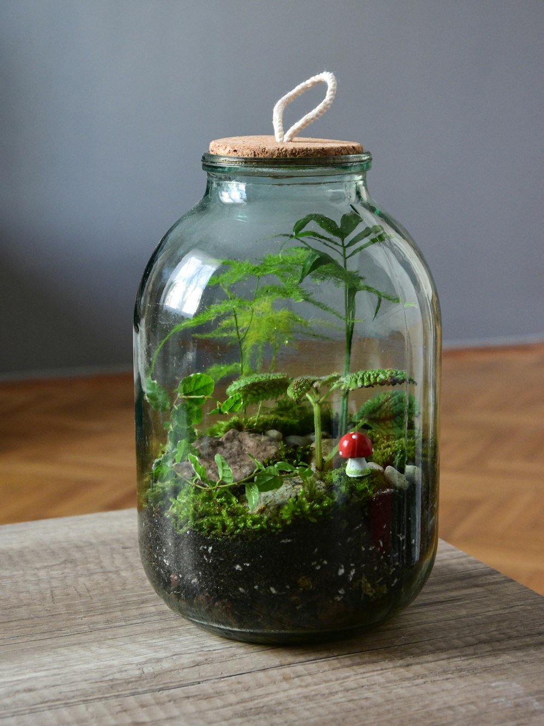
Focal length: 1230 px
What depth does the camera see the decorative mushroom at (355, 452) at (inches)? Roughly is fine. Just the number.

25

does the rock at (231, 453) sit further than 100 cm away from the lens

No

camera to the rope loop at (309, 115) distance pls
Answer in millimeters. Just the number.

656

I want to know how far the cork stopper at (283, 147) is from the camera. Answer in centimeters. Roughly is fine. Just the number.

62

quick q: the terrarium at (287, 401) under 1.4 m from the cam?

Yes

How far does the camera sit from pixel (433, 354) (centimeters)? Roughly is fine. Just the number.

69

